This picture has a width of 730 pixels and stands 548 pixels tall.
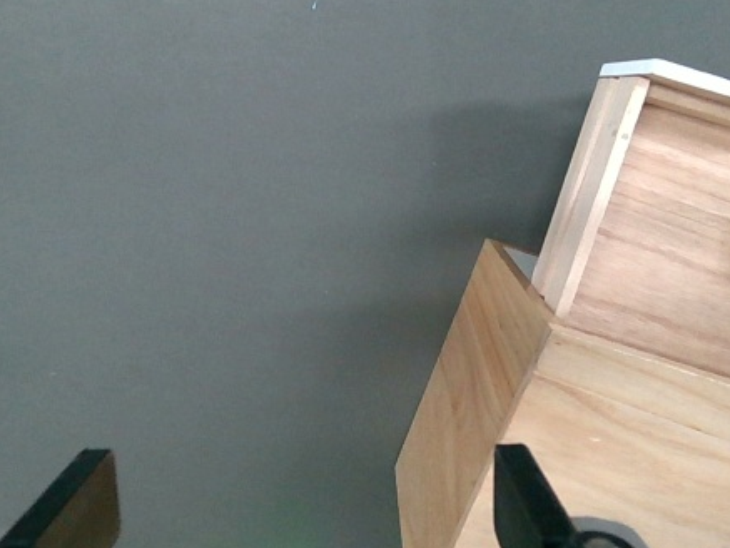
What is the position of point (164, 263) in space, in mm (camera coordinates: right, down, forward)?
(-188, -10, 602)

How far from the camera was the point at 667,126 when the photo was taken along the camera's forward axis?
45.3cm

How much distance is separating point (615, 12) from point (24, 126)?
0.520 meters

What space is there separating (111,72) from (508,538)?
1.732 feet

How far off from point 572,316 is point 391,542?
360 millimetres

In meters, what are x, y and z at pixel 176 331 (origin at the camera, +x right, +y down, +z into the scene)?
(-0.183, 0.055, 0.625)

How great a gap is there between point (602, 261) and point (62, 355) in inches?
19.86

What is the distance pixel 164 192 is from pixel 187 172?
0.029 meters

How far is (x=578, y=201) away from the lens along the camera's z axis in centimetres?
43.9

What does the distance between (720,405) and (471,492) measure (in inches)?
6.58

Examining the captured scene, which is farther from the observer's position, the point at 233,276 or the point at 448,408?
the point at 233,276

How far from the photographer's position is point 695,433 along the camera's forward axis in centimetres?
41.8

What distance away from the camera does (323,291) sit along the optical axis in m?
0.613

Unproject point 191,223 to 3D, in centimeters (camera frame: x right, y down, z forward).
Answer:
(-16.0, -4.7, 59.0)

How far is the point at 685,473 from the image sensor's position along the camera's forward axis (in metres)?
0.429

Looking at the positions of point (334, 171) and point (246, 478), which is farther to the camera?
point (246, 478)

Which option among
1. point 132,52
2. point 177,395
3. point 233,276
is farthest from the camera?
point 177,395

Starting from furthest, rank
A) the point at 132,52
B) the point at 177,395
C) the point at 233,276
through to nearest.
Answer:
1. the point at 177,395
2. the point at 233,276
3. the point at 132,52

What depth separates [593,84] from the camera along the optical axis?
55.4 cm

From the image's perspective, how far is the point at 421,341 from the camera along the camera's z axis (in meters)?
0.631

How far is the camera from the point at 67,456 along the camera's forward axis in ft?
2.197

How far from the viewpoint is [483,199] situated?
58.5 cm

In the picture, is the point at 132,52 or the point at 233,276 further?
the point at 233,276
